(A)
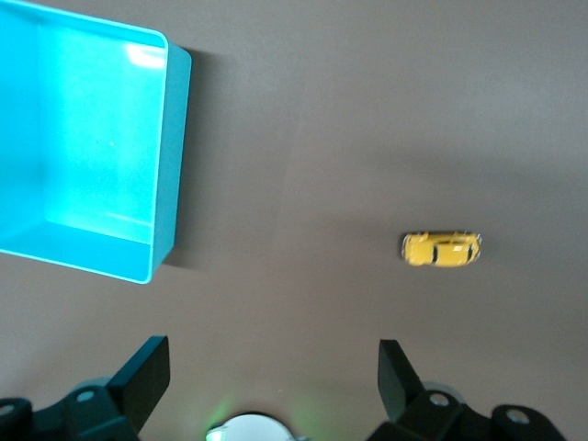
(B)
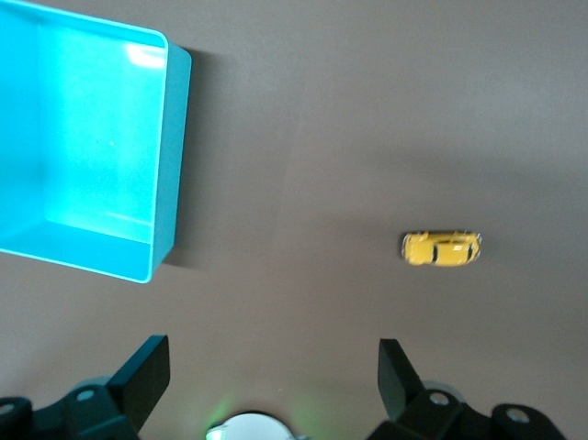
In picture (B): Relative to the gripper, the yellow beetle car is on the right.
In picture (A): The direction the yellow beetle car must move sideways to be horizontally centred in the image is left.
